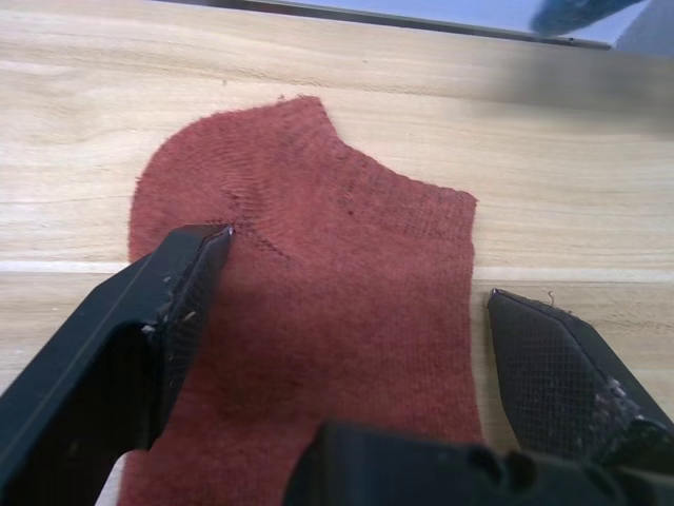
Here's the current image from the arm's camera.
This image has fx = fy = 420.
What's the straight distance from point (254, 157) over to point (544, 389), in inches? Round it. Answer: 3 in.
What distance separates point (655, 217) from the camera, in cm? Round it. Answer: 13 cm.
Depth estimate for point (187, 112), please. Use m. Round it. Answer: 0.12 m.
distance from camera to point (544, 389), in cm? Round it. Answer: 8 cm.
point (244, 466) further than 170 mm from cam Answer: Nope.
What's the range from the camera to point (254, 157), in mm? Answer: 111 mm.
